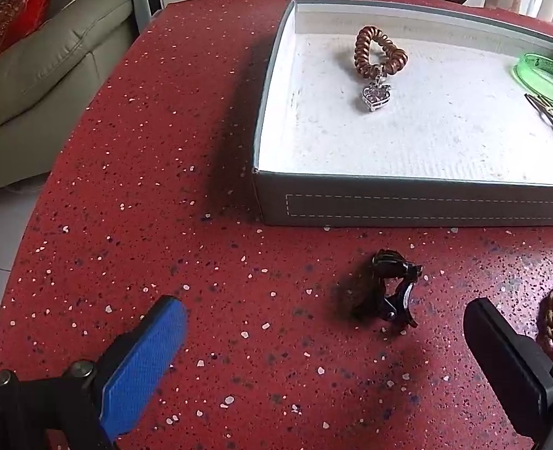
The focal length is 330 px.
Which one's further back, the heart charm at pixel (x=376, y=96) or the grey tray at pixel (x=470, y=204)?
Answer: heart charm
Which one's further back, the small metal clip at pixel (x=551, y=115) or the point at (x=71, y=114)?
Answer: point at (x=71, y=114)
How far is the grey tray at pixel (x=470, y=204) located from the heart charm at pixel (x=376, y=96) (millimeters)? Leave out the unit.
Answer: 101
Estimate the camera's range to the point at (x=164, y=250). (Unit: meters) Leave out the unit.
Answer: 0.16
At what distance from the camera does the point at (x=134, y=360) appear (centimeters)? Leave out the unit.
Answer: 8
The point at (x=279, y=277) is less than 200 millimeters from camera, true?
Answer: Yes
